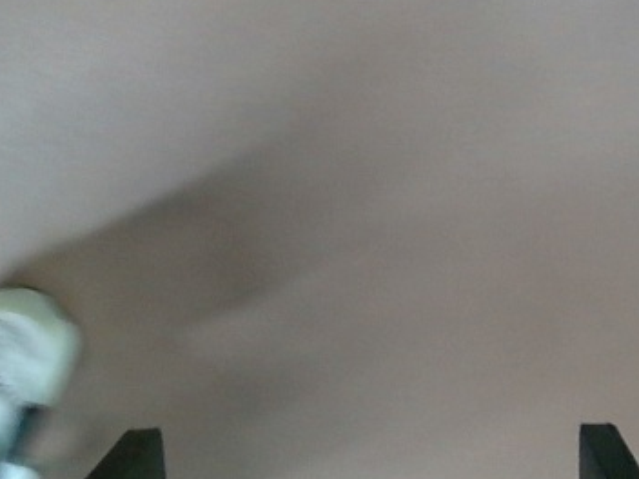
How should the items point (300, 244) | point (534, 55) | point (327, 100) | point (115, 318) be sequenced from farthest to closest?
point (115, 318)
point (300, 244)
point (327, 100)
point (534, 55)

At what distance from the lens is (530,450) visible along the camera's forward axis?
1.513 feet

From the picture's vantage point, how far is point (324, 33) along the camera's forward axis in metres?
0.362

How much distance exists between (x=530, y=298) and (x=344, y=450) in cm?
16.4

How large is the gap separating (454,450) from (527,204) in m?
0.181

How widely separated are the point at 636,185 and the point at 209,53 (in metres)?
0.245

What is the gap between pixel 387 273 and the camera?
417 mm

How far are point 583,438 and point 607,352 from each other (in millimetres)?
311

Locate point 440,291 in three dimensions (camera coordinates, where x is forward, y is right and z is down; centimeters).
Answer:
(41.8, 7.3, 3.1)

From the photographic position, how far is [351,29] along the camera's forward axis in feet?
1.179

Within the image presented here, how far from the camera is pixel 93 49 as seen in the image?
0.382m

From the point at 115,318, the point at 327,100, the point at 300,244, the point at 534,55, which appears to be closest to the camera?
the point at 534,55

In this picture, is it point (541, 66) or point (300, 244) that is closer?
point (541, 66)

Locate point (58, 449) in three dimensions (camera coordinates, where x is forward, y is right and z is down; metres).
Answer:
(0.503, -0.169, 0.137)

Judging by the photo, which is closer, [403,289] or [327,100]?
[327,100]

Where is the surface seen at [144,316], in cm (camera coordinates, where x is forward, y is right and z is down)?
(45.0, -10.4, 4.6)

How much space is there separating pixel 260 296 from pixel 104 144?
0.124 metres

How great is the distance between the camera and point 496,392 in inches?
17.50

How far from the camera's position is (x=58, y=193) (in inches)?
16.59

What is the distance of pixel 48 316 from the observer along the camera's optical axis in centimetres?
44.1

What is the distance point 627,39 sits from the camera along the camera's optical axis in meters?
0.342

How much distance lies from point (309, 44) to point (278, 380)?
0.213 m

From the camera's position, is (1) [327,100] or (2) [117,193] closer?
(1) [327,100]
